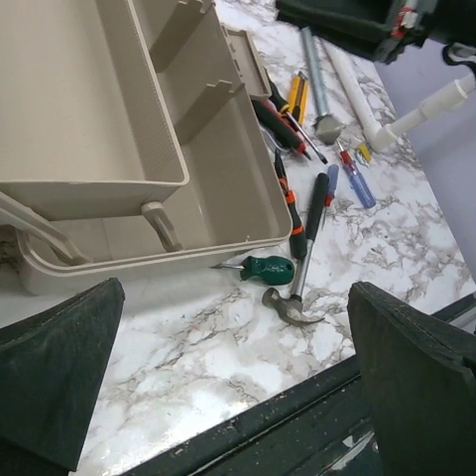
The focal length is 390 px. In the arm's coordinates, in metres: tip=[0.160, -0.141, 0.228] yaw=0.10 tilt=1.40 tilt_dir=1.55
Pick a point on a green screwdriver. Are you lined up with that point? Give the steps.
Green screwdriver: pixel (270, 266)
Spot straight below the gripper: (89, 372)
Gap right in the image ≈ 0.162 m
Gap up in the image ≈ 0.123 m
Image right, in the arm's axes = (cos(yaw), sin(yaw)) = (cos(0.10), sin(0.10)) = (0.995, 0.100)
Image up, in the arm's axes = (-sin(yaw), cos(yaw)) = (-0.100, 0.995)
Move = gap right × image right + gap up × image up = 0.162 × (0.995, 0.100) + 0.123 × (-0.100, 0.995) = (0.149, 0.139) m
Target = tip + move = (0.160, -0.141) + (0.149, 0.139) = (0.309, -0.002) m
Distance to move = √(0.149² + 0.139²) = 0.204 m
Lined up (within 0.02 m)? 0.204 ≥ 0.02, so no
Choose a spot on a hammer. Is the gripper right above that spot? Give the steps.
Hammer: pixel (303, 266)
Spot straight below the gripper: (89, 372)
Gap right in the image ≈ 0.228 m
Gap up in the image ≈ 0.146 m
Image right, in the arm's axes = (cos(yaw), sin(yaw)) = (cos(0.10), sin(0.10)) = (0.995, 0.100)
Image up, in the arm's axes = (-sin(yaw), cos(yaw)) = (-0.100, 0.995)
Move = gap right × image right + gap up × image up = 0.228 × (0.995, 0.100) + 0.146 × (-0.100, 0.995) = (0.212, 0.168) m
Target = tip + move = (0.160, -0.141) + (0.212, 0.168) = (0.372, 0.027) m
Distance to move = √(0.212² + 0.168²) = 0.270 m
Lined up (within 0.02 m)? 0.270 ≥ 0.02, so no
